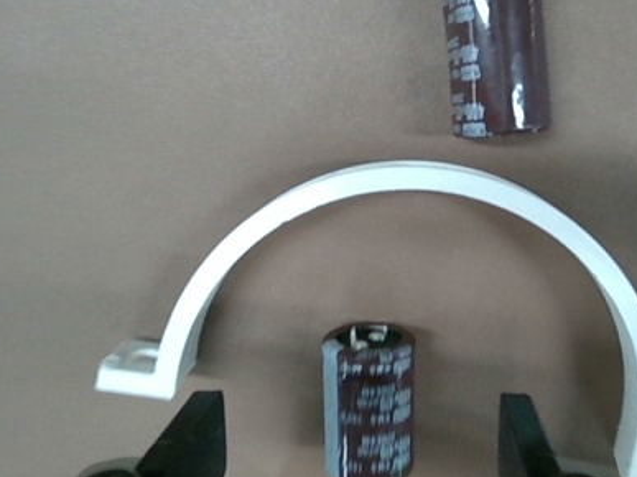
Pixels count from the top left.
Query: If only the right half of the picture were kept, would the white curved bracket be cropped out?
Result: yes
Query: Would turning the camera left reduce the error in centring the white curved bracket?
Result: yes
